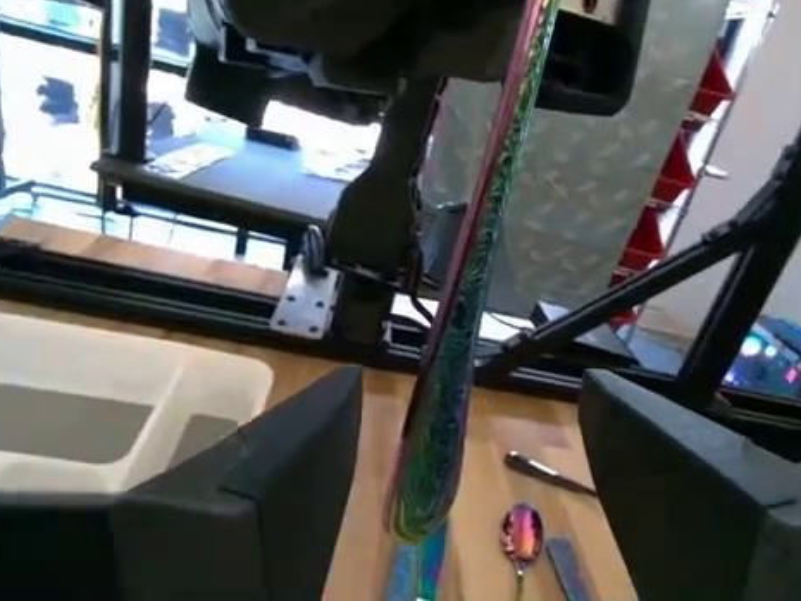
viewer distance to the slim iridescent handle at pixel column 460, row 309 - 93 mm
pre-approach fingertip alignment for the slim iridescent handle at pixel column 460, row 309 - 4 mm left, then 22 mm up
